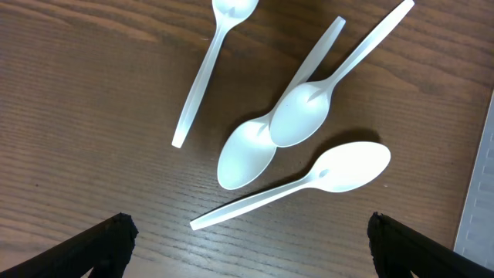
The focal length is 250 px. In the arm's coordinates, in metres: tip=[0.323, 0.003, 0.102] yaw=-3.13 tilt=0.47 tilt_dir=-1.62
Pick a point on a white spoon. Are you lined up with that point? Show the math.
White spoon: pixel (350, 164)
Going straight down, the gripper lands at: (243, 185)
Error right in the picture: about 0.083 m
Error up in the picture: about 0.017 m
Picture right, in the arm's axes = (cos(yaw), sin(yaw)) = (cos(-3.13), sin(-3.13)) = (-1.000, -0.012)
Picture up, in the arm's axes = (-sin(yaw), cos(yaw)) = (0.012, -1.000)
Move = error right * picture right + error up * picture up = 0.083 * (-1.000, -0.012) + 0.017 * (0.012, -1.000) = (-0.083, -0.018) m
New position = tip + move = (0.323, 0.003) + (-0.083, -0.018) = (0.240, -0.015) m
Length of the move = sqrt((-0.083)^2 + (-0.018)^2) = 0.085 m
Lined up (within 0.02 m)? 0.085 >= 0.02, so no
